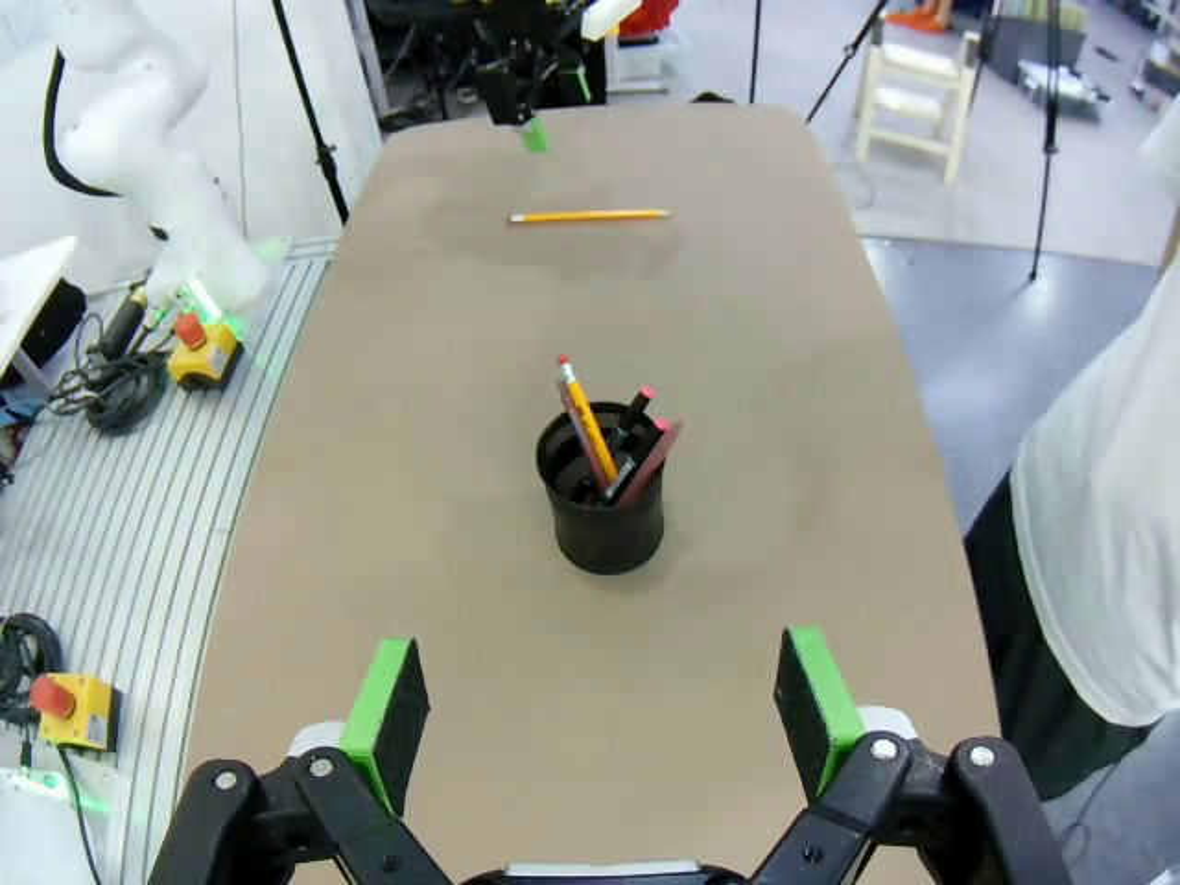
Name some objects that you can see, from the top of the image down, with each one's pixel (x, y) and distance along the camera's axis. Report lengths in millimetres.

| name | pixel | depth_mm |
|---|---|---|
| white wooden chair | [885, 63] | 2091 |
| black tripod | [323, 152] | 1039 |
| yellow emergency stop box | [211, 364] | 777 |
| black marker | [635, 410] | 432 |
| yellow pencil | [596, 437] | 418 |
| black marker | [648, 441] | 426 |
| black pencil cup | [618, 539] | 441 |
| yellow emergency stop box | [93, 723] | 514 |

